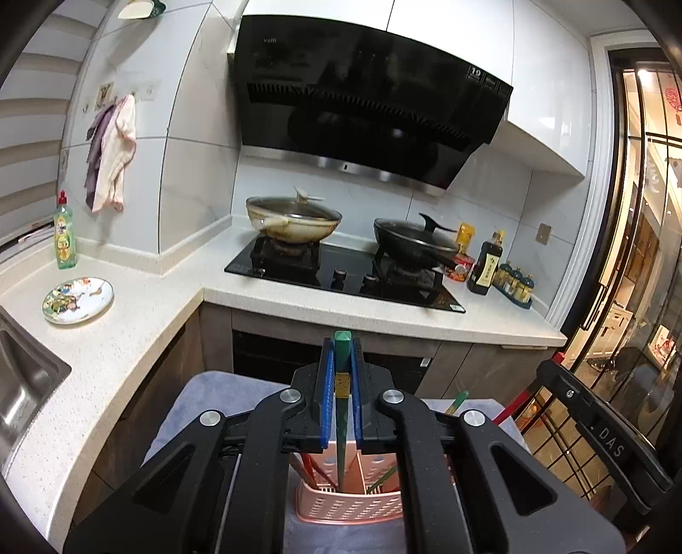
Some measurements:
nearest pick (the point at [534, 128], the point at [536, 200]):
The point at [534, 128].
nearest pick (the point at [243, 394], the point at [421, 158]):
The point at [243, 394].
nearest pick (the point at [199, 186], the point at [437, 183]):
The point at [199, 186].
the point at [179, 216] distance from viewpoint:
64 cm.
distance between the point at [534, 128] and the point at [243, 394]:
116 cm.
real distance the point at [536, 200] to the point at [199, 186]:
152 cm.
